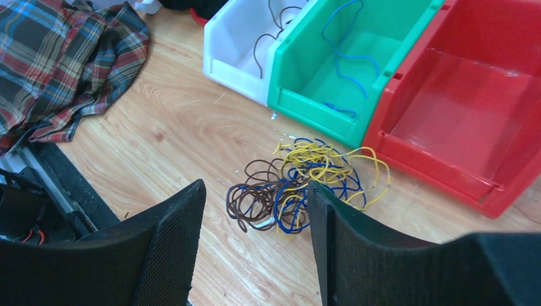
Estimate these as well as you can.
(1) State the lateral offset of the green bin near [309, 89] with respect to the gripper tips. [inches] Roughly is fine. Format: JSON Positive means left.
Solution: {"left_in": -2}
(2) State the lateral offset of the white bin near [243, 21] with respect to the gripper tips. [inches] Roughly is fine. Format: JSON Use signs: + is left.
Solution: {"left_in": 1}
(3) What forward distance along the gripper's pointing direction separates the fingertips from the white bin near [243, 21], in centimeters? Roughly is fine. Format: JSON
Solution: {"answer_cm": 31}
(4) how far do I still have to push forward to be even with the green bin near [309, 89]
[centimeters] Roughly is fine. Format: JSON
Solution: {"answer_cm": 21}
